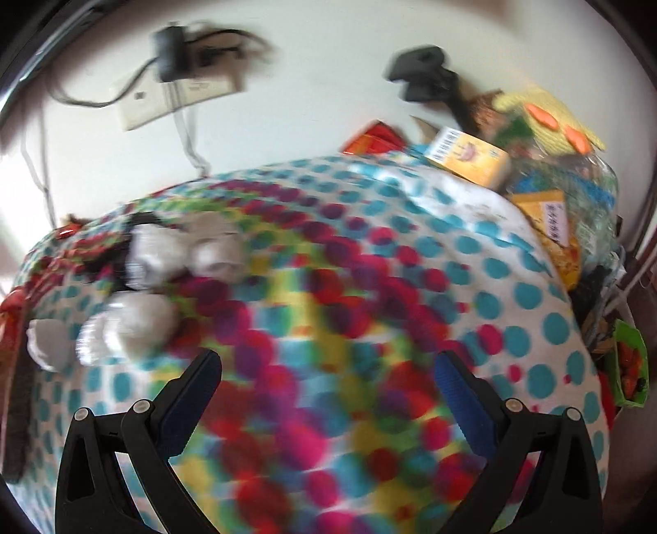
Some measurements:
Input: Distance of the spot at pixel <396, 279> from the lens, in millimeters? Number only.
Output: 179
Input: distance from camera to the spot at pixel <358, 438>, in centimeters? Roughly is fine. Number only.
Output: 11
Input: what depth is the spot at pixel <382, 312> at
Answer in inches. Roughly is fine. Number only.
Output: 6
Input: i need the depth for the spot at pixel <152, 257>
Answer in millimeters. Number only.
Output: 157
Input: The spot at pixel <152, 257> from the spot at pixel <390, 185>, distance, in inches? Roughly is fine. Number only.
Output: 10
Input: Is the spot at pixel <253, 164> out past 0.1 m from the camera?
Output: Yes
